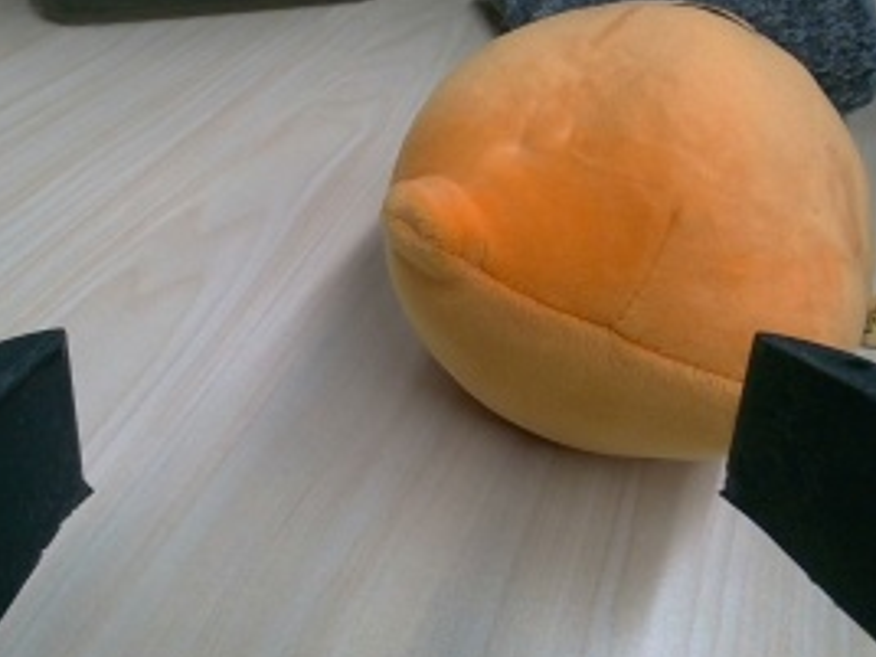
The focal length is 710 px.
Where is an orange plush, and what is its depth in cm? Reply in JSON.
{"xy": [625, 207], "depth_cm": 14.7}
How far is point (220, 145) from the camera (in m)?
0.30
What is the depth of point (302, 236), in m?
0.27
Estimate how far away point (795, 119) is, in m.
0.16
